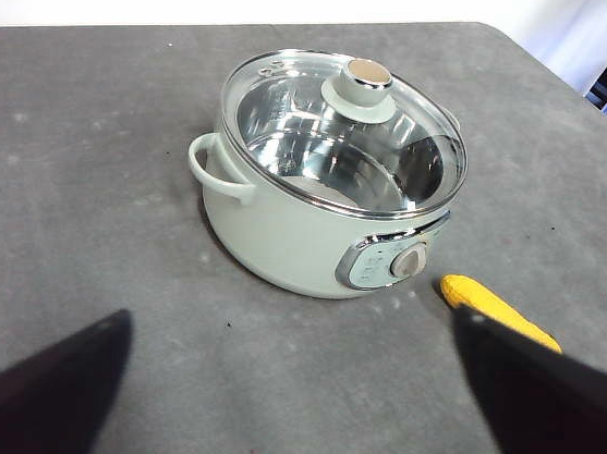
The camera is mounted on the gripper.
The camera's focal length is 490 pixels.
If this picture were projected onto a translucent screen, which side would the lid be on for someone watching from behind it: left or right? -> Left
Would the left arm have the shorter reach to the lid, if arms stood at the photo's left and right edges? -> No
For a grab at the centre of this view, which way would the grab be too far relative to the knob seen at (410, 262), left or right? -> Left
